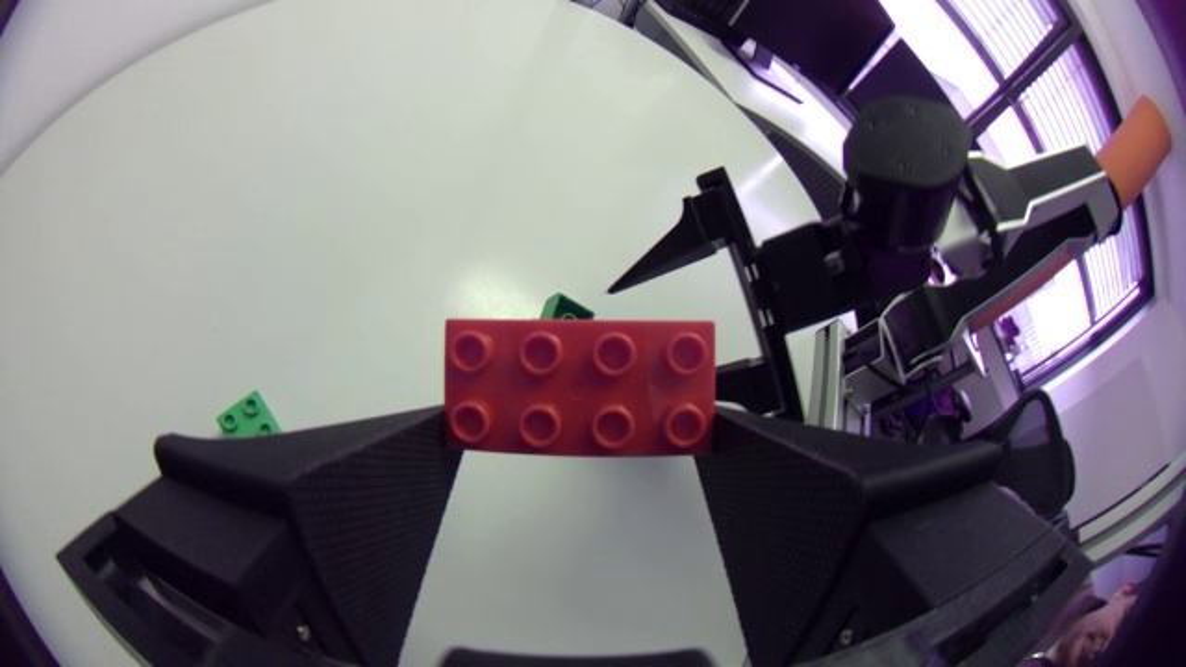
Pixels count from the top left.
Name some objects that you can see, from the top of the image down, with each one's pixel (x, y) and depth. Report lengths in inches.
1. black computer monitor: [831, 41]; 38.6 in
2. green toy brick: [251, 415]; 6.6 in

